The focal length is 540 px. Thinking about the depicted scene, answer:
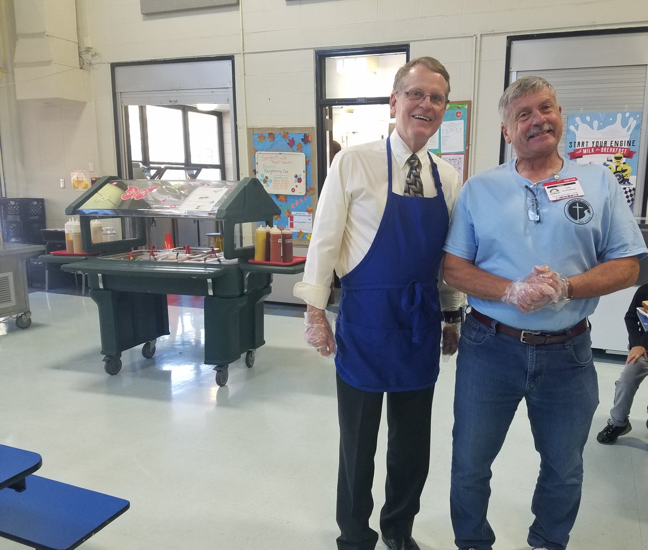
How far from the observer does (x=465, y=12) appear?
4.79 m

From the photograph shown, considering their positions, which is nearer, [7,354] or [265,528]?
[265,528]

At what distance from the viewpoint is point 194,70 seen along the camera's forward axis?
19.2 feet

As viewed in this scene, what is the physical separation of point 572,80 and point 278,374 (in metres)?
3.49

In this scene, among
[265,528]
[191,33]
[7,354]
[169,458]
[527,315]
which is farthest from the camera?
[191,33]

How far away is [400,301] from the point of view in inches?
67.1

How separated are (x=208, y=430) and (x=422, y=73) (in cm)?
220

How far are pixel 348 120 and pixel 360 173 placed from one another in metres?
5.61

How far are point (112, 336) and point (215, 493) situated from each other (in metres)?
1.81

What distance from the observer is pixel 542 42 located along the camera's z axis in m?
4.62

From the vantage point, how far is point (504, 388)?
5.47 ft

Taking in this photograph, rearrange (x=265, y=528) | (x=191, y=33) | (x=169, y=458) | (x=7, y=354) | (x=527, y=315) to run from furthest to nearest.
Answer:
(x=191, y=33)
(x=7, y=354)
(x=169, y=458)
(x=265, y=528)
(x=527, y=315)

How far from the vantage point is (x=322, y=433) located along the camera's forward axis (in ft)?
9.69

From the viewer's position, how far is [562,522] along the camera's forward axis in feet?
5.77

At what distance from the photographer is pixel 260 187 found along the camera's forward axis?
3.84 meters

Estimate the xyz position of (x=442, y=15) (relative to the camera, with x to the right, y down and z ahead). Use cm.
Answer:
(107, -235, 488)

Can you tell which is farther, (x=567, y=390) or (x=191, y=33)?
(x=191, y=33)

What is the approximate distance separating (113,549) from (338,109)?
591cm

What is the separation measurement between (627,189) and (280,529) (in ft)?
13.2

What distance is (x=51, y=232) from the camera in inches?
251

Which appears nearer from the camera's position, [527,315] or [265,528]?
[527,315]

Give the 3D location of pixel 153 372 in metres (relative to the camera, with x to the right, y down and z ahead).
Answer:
(-1.23, 0.70, 3.88)

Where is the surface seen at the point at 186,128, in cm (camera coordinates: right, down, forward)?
(-217, -232, 851)
